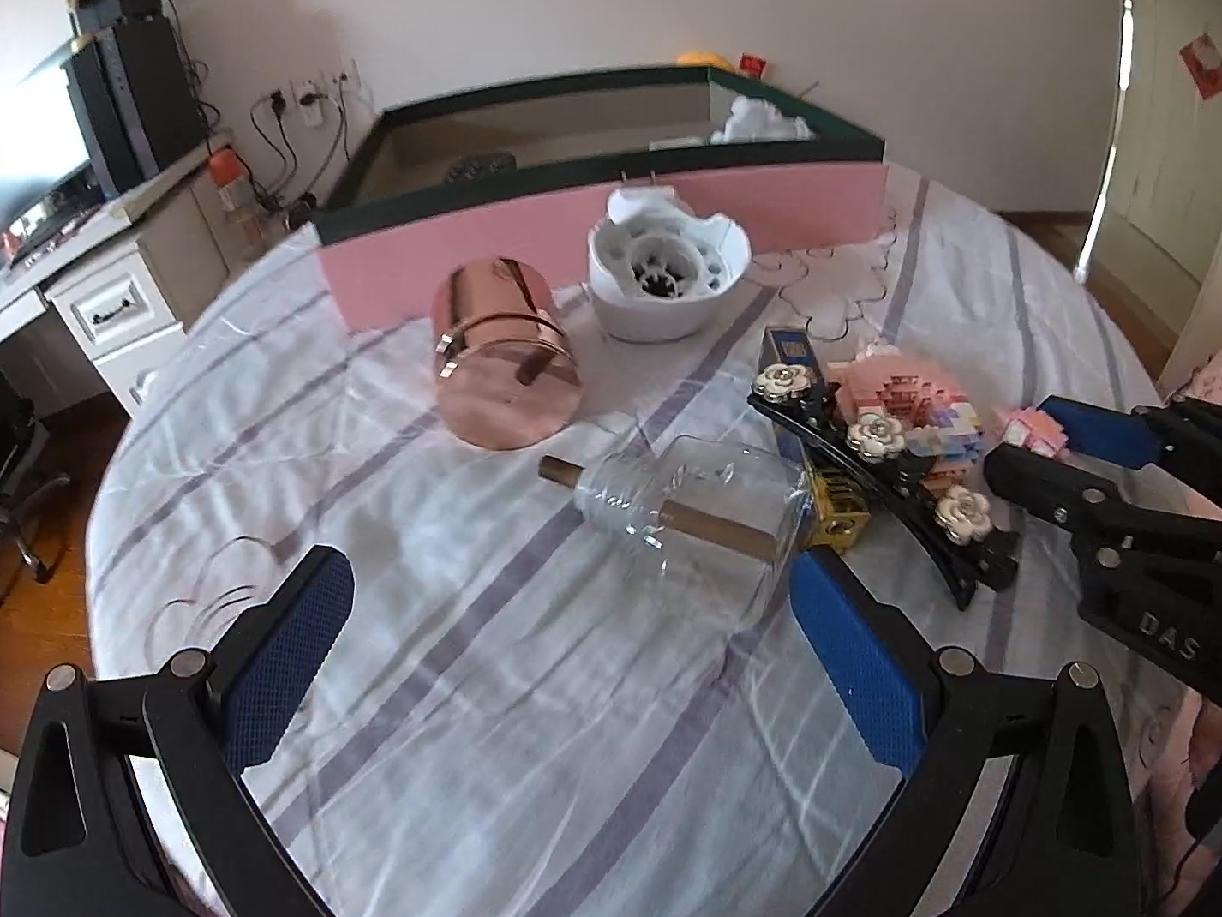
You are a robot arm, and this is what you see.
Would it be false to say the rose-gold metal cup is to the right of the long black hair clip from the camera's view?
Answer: yes
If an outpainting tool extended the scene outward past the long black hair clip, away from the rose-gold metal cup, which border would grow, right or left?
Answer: right
